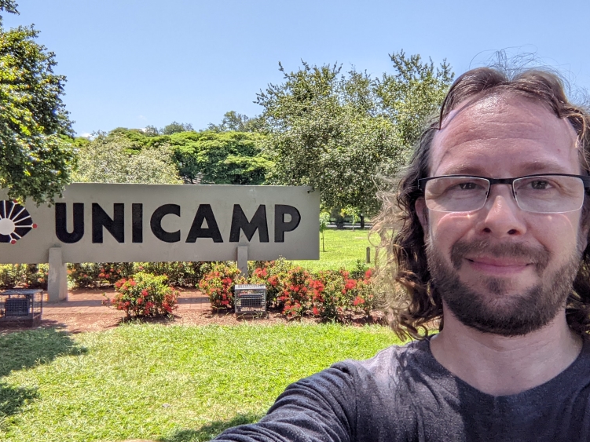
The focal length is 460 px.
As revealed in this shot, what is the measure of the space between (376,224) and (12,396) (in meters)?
5.18

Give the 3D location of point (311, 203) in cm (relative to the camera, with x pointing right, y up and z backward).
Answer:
(42, 44, -1156)

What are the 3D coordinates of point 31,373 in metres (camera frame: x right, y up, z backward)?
(-3.46, -2.00, -6.11)

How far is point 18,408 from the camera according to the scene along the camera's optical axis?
504 centimetres

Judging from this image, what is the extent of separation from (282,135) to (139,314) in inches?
289

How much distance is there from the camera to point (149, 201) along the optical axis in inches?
429

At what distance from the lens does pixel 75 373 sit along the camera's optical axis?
6106mm

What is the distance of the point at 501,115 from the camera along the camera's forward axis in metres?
1.46

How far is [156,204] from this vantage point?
10911mm

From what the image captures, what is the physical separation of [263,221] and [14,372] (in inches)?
245

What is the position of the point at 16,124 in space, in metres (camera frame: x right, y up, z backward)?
(-3.89, 1.35, -6.51)

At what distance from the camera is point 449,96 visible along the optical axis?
169 centimetres

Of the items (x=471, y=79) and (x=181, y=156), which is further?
(x=181, y=156)

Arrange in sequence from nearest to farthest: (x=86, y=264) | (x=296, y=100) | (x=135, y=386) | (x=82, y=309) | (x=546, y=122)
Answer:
(x=546, y=122), (x=135, y=386), (x=82, y=309), (x=86, y=264), (x=296, y=100)

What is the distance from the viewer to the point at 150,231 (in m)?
10.9

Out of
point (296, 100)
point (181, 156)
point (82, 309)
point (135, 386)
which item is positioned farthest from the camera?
point (181, 156)

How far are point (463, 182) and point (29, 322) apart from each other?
9.33 meters

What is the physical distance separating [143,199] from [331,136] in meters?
5.64

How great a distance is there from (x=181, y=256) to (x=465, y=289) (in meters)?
10.2

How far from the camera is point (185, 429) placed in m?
4.56

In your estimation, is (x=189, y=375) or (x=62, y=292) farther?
(x=62, y=292)

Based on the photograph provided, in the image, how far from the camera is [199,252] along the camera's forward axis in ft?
36.3

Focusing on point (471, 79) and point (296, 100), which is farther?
point (296, 100)
